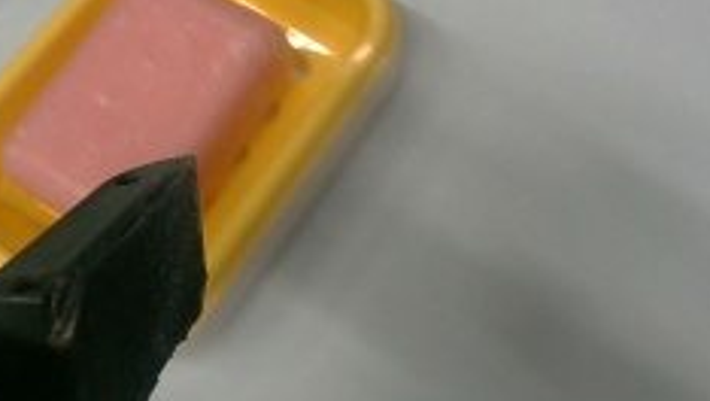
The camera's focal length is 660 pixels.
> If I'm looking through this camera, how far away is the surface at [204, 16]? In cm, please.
18.9
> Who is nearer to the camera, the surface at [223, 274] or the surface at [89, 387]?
surface at [89, 387]
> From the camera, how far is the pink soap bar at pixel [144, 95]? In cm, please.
18.5
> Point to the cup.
Not visible.
